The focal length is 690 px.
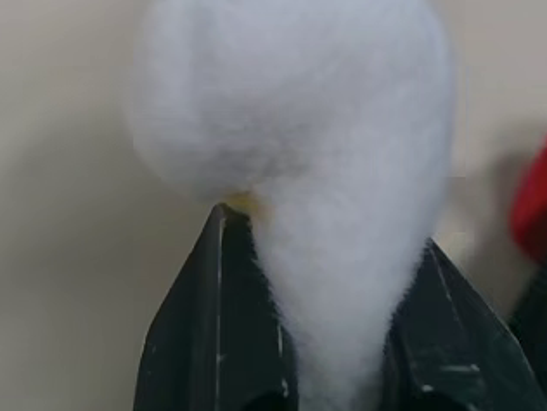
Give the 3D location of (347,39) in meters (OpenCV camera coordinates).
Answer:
(0.007, -0.016, 0.065)

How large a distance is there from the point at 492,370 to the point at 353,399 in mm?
13

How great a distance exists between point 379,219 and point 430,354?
1.3cm

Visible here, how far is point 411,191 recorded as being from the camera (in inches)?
2.76

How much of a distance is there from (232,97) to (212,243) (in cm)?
1.6

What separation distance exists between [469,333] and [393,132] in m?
0.021

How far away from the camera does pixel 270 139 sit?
0.067 meters

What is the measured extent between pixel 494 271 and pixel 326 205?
0.272ft

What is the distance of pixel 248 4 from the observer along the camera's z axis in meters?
0.064

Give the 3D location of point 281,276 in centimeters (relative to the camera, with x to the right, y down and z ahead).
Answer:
(0.1, 0.7, 6.7)

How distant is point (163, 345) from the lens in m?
0.065

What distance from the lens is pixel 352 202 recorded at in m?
0.068

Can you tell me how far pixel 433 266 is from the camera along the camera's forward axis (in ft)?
0.240

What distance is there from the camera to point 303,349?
0.220ft

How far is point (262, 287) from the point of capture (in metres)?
0.067

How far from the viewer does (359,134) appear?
0.068 meters

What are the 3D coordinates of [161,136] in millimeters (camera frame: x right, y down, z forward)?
(-12, -7, 70)
